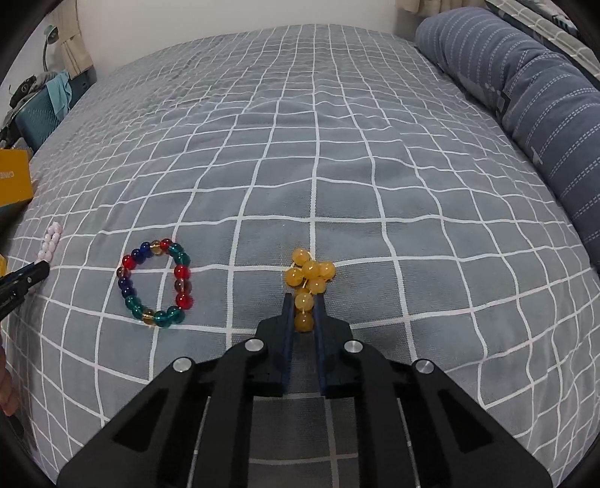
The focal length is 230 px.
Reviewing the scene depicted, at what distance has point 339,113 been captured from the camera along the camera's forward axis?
0.861 ft

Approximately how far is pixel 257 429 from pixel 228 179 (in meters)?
0.178

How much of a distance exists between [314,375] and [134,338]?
110mm

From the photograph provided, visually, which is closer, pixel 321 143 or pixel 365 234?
pixel 365 234

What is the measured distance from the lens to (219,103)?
29.3 cm

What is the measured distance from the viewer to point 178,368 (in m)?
0.061

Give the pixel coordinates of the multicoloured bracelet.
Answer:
[156, 282]

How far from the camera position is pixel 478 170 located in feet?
0.660

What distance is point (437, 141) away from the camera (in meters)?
0.232

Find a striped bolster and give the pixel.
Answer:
(525,113)

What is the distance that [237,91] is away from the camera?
32.3 centimetres

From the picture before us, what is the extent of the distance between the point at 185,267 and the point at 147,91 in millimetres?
618

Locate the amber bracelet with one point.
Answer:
[309,280]

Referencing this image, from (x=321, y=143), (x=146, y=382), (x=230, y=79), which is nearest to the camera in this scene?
(x=146, y=382)

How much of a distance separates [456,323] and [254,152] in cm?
21.6

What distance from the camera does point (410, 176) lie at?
0.186m

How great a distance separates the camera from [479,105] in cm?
36.0

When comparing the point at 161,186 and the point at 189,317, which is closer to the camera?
the point at 189,317

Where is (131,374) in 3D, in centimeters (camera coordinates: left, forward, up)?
(10.3, 9.1, -7.7)

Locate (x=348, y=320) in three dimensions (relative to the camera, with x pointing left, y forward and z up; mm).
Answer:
(-23, 117, -40)
